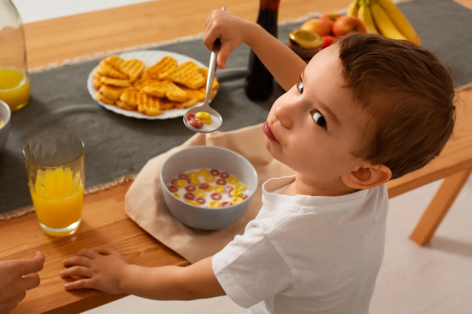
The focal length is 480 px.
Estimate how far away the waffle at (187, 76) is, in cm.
116.5
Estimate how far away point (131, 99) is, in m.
1.088
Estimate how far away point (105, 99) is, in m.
1.091
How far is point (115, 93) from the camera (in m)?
1.088
